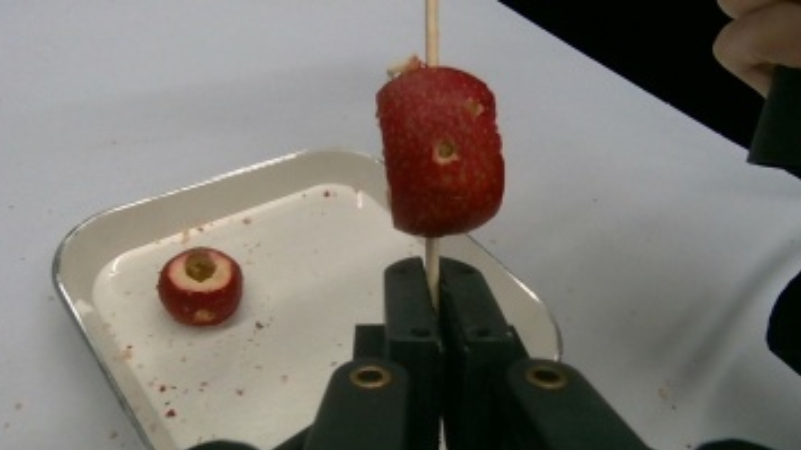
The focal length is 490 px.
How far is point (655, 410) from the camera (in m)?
0.202
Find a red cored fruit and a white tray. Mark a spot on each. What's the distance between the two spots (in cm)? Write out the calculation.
Red cored fruit: pixel (200, 277), depth ≈ 17.8 cm
White tray: pixel (227, 381), depth ≈ 16.8 cm
Difference in the image plane ≈ 3.8 cm
Depth difference = 17.8 - 16.8 = 1.0 cm
Straight-line distance = √(difference in the image plane² + depth difference²) = √(3.8² + 1.0²) = 3.9 cm
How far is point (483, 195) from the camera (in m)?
0.073
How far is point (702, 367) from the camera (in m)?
0.224
